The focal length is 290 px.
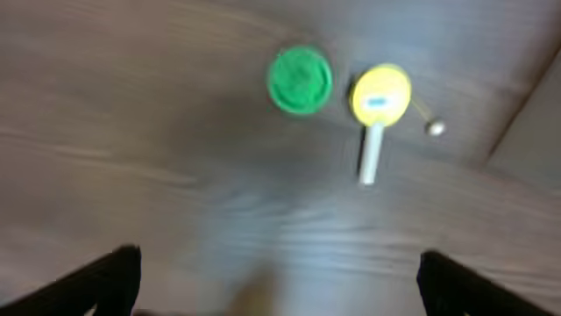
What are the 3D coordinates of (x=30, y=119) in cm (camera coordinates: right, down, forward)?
(-28.0, -4.4, 31.2)

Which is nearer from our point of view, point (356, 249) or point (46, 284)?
point (356, 249)

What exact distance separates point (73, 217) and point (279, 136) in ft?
0.907

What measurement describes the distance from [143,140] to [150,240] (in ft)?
0.405

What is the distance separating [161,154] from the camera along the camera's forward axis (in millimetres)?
304

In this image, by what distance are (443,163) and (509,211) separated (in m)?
0.082

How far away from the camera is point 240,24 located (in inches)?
10.10

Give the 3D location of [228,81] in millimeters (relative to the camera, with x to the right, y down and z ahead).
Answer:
(-52, -75, 273)

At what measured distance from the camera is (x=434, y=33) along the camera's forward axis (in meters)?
0.239

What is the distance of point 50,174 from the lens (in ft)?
1.083

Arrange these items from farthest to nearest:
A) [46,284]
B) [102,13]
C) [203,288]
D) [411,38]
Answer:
1. [46,284]
2. [203,288]
3. [102,13]
4. [411,38]

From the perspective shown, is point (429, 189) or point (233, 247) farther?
point (233, 247)

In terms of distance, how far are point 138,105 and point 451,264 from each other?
30.1cm

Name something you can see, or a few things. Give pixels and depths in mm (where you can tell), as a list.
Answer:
- green disc (299, 79): 241 mm
- thread (435, 129)
- yellow disc (379, 95): 244 mm

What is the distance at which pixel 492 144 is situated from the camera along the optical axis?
258 millimetres

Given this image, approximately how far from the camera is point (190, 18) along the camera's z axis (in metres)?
0.261

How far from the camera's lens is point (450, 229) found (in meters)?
0.287

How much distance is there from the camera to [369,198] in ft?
0.948
